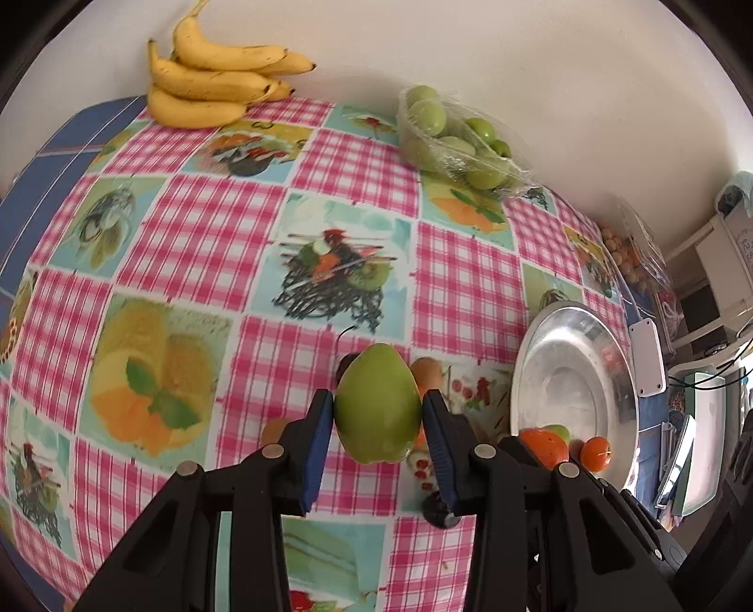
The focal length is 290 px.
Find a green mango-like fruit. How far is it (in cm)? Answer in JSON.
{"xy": [377, 400], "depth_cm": 11.0}
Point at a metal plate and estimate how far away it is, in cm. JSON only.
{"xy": [571, 379], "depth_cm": 25.4}
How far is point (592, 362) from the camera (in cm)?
27.0
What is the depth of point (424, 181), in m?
0.29
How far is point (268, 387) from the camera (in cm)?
17.7
